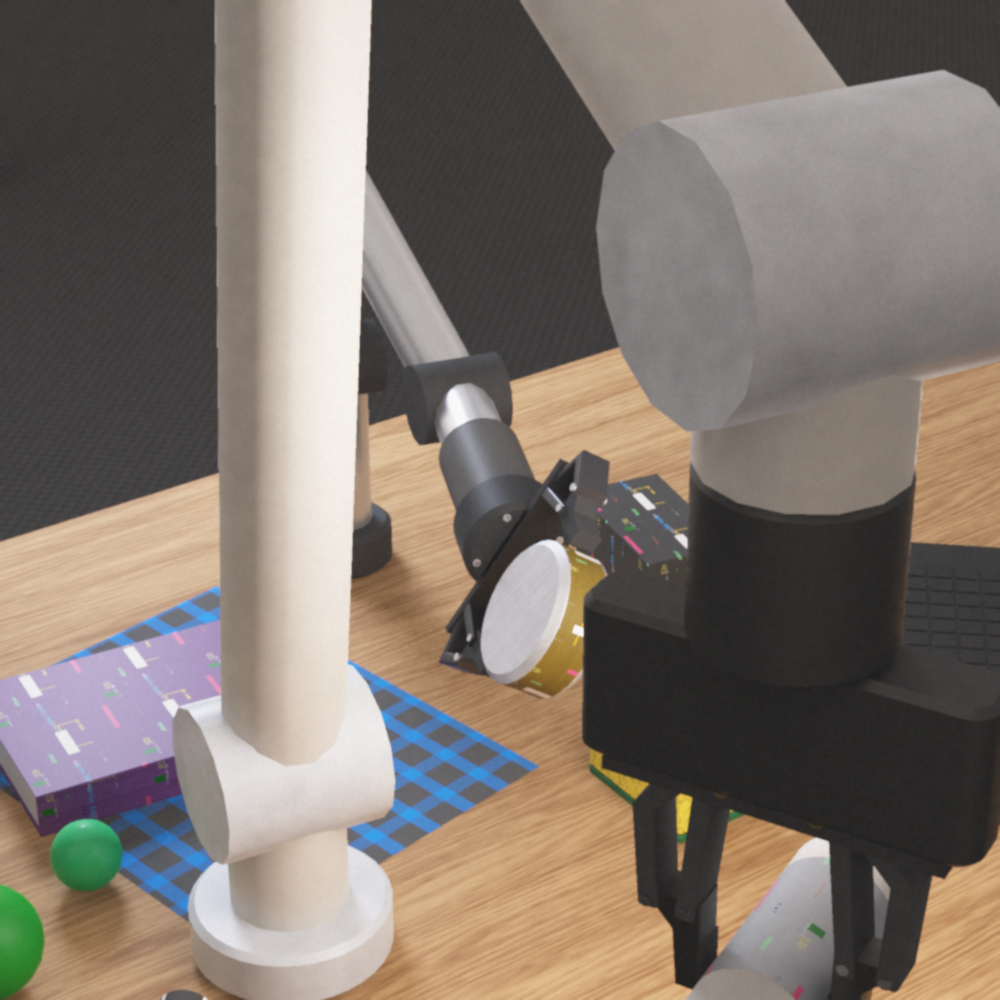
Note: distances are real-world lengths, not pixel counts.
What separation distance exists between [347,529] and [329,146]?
0.752 ft

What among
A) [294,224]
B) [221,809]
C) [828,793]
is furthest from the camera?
[221,809]

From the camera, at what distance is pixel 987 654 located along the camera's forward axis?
159.4 centimetres

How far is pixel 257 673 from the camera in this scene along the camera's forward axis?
1.20 meters

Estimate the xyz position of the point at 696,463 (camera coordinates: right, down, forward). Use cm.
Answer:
(6.0, -1.1, 70.1)

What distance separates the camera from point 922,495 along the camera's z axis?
5.970 ft

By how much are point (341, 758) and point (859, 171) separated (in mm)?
686

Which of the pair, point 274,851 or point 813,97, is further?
point 274,851

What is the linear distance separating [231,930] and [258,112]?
0.51 meters

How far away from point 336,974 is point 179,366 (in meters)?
2.52

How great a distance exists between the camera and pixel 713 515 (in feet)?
2.28

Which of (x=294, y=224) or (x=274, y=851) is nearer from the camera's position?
(x=294, y=224)

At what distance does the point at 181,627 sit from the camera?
165.1 cm

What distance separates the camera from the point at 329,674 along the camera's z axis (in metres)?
1.22

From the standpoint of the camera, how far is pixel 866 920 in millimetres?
775

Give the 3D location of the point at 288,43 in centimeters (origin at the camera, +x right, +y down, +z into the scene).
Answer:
(-9.1, -19.6, 98.7)

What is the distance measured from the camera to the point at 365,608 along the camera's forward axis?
65.87 inches
